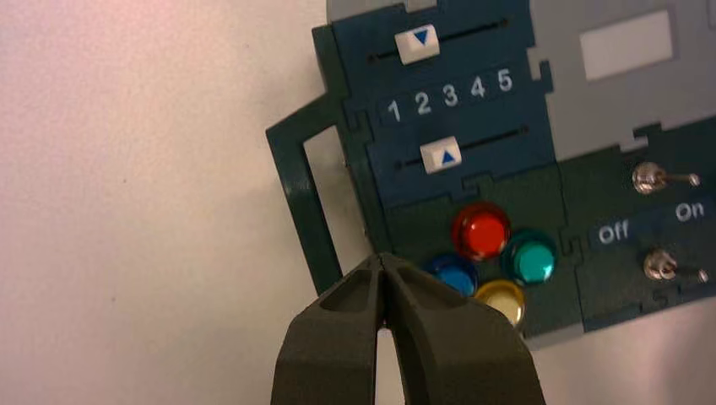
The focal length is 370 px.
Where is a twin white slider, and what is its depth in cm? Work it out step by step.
Pixel: (417, 44)
Opposite edges: (398, 50), (438, 38)
Size in the image = sqrt((438 - 398)^2 + (50 - 38)^2) = 42 px
Real size ≈ 1.9 cm
Depth = focal length * real size / size in the image = 370 * 1.9 / 42 = 16.7 cm
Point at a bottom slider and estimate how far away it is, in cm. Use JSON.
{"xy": [442, 156], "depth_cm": 17.8}
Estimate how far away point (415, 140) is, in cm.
19.0
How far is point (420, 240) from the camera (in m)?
0.200
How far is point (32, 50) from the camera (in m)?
0.248
